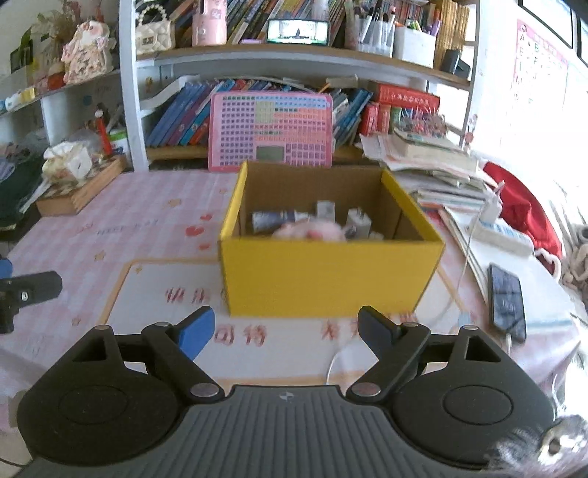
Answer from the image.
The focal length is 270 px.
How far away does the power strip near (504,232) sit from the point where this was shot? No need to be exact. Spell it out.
forty-four centimetres
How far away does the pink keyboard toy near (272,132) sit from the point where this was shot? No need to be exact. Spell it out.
sixty-five centimetres
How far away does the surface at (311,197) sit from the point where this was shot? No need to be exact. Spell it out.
forty-five centimetres
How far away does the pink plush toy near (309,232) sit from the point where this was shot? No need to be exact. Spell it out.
thirty-three centimetres
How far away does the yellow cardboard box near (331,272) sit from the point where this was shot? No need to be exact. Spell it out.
twenty-eight centimetres
